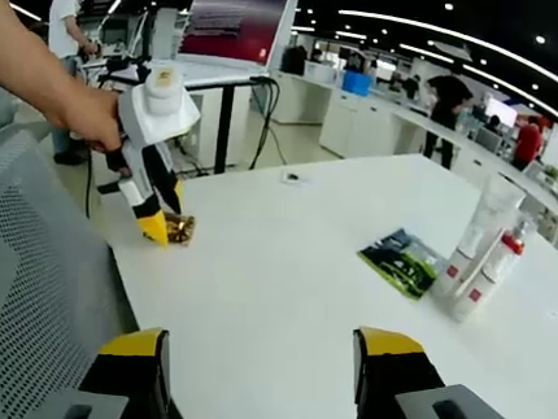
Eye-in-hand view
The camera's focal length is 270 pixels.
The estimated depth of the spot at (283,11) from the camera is 0.471 meters.
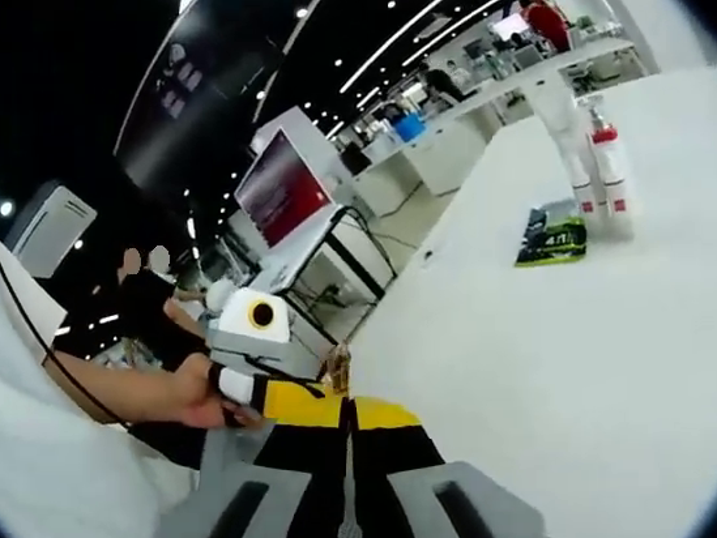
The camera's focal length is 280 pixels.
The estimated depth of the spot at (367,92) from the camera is 4.955 meters.
